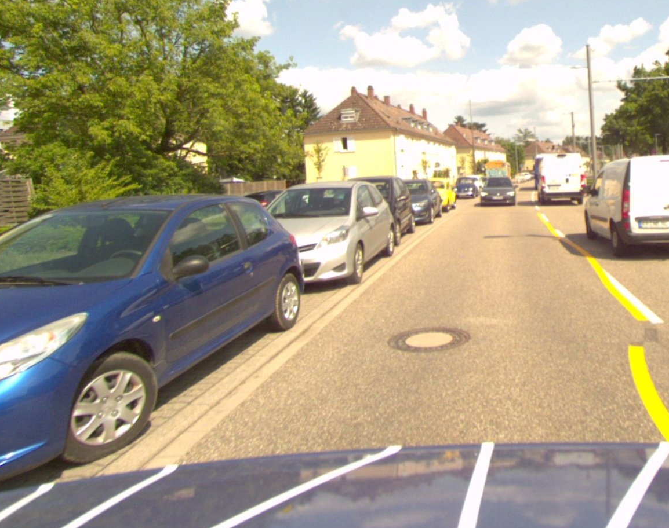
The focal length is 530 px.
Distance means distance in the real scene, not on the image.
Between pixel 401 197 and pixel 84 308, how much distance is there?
9.81 metres

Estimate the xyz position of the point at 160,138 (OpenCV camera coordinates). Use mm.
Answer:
(-6305, -4954, 22593)

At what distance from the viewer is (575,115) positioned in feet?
184

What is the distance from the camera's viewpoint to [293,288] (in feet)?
20.1

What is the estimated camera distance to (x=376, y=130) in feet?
163

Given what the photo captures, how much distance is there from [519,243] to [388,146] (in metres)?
38.9

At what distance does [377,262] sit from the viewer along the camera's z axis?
10575 mm

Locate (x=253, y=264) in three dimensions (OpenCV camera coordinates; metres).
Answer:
(-0.66, -0.01, 5.30)

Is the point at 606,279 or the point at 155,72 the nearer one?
the point at 606,279

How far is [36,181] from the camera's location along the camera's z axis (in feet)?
55.2

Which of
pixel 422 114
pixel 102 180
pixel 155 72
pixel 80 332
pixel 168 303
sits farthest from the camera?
pixel 422 114

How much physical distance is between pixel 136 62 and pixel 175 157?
7.44m

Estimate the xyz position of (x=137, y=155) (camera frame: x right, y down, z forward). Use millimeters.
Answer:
(-5960, -3609, 19155)

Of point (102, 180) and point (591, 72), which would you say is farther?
point (591, 72)

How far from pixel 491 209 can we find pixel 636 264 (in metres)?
16.4

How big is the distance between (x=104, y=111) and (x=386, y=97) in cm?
4508

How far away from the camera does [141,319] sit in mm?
3871

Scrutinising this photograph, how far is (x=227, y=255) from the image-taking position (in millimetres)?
4902

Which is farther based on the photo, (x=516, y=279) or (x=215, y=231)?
(x=516, y=279)

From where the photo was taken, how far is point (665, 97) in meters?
37.5

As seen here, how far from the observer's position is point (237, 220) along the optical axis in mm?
5417

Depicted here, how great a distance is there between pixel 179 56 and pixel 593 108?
25532mm

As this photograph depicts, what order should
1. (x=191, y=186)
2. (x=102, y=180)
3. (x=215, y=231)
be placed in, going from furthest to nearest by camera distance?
1. (x=191, y=186)
2. (x=102, y=180)
3. (x=215, y=231)
